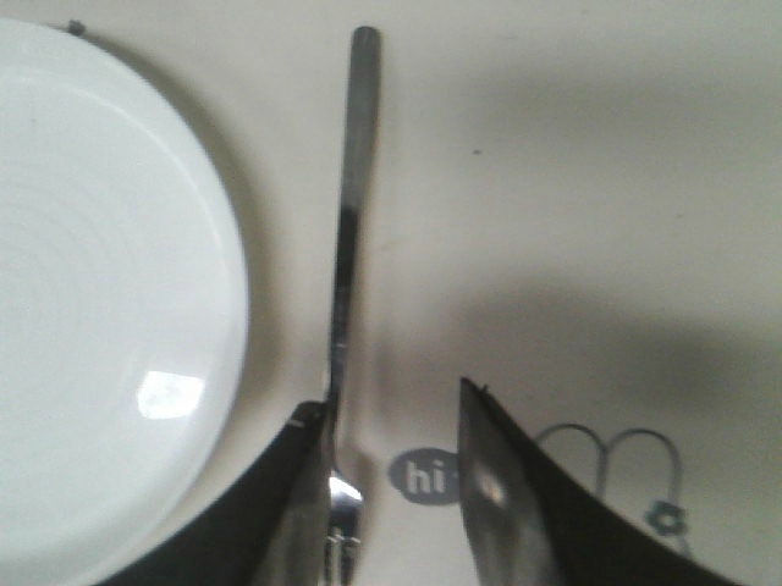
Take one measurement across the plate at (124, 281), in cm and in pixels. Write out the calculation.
Physical span ≈ 14.5 cm
Edge pixels: (124, 65), (124, 554)
Apparent span = 554 − 65 = 489 px
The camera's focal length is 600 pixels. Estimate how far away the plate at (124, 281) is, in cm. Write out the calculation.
Distance = focal length × physical span ÷ apparent span = 600 × 14.5 ÷ 489 = 17.8 cm
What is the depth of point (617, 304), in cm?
18.7
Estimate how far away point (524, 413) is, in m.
0.189
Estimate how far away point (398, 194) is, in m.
0.192
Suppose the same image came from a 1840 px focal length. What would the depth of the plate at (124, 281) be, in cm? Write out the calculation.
Distance = focal length × physical span ÷ apparent span = 1840 × 14.5 ÷ 489 = 54.6 cm
